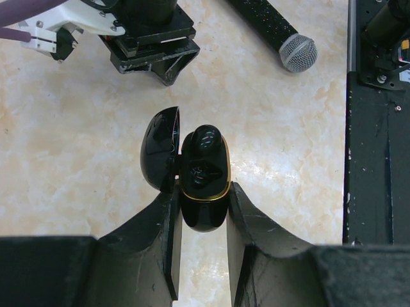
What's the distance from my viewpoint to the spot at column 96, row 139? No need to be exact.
About 344 mm.

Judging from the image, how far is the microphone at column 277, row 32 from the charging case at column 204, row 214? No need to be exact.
Best guess: 364 mm.

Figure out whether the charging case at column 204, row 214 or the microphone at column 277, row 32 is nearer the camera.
I'd say the charging case.

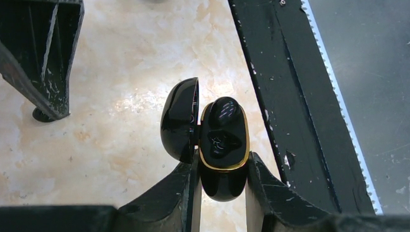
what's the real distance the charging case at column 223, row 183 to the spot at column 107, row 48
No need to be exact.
Looks like 259 mm.

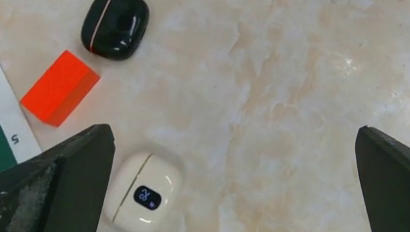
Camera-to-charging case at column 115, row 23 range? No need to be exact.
Its depth is about 313 mm.

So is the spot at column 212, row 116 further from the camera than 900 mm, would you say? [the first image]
No

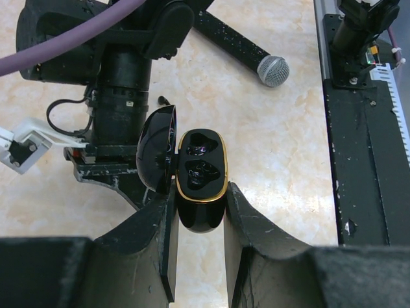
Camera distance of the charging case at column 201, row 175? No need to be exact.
Depth: 121 mm.

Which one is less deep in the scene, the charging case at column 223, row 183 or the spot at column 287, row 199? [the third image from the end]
The spot at column 287, row 199 is closer.

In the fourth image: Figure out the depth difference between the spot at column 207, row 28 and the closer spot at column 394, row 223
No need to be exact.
Roughly 143 mm farther from the camera.

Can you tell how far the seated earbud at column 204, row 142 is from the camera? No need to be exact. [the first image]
Looks like 121 mm.

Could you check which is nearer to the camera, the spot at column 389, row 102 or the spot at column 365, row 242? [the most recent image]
The spot at column 365, row 242 is nearer.

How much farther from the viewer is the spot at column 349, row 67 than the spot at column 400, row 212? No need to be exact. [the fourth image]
It's 116 mm deeper.

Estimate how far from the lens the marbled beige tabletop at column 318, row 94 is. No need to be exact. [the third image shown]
Roughly 314 mm.

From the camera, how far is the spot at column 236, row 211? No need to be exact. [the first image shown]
100 mm or so.

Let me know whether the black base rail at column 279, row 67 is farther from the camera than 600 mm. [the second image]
No

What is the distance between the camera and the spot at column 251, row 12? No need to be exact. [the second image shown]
About 384 mm.

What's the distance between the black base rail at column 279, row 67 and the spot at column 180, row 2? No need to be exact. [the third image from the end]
Roughly 157 mm.

